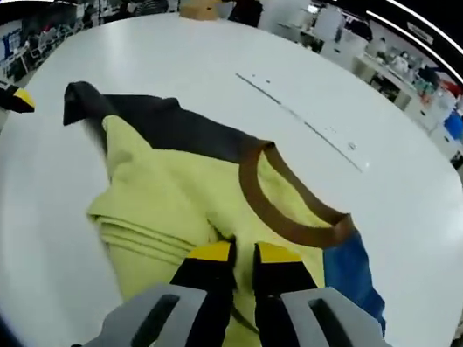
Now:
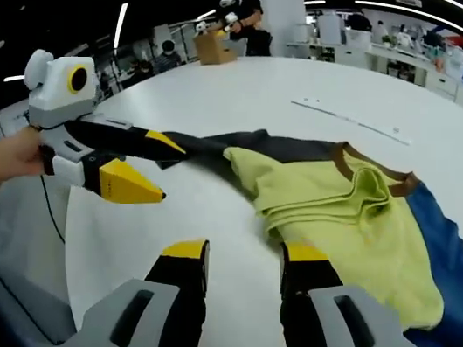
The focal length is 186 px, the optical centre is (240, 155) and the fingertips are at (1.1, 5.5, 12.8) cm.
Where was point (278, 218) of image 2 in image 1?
[109, 234]
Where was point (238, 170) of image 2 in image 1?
[108, 147]
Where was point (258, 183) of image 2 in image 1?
[114, 172]
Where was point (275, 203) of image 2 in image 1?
[109, 212]
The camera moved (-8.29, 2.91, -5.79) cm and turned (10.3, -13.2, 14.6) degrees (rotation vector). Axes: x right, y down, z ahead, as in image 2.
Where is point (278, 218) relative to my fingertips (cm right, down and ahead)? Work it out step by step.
Same point in image 1: (109, 234)
Lens distortion: too large to triangulate
Depth ≈ 15.8 cm
Right of the camera ≈ 3.4 cm
Down from the camera ≈ 5.7 cm
Offset = (right, down, depth) - fingertips = (3.4, 5.7, 15.8) - (1.1, 5.5, 12.8) = (2.3, 0.2, 3.0) cm
Between the fingers? no
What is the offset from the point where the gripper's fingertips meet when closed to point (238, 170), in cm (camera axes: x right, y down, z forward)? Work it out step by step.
Same point in image 1: (108, 147)
Lens distortion: too large to triangulate
Depth ≈ 22.6 cm
Right of the camera ≈ -0.4 cm
Down from the camera ≈ 1.8 cm
Offset = (right, down, depth) - fingertips = (-0.4, 1.8, 22.6) - (1.1, 5.5, 12.8) = (-1.5, -3.7, 9.8) cm
Between the fingers? no
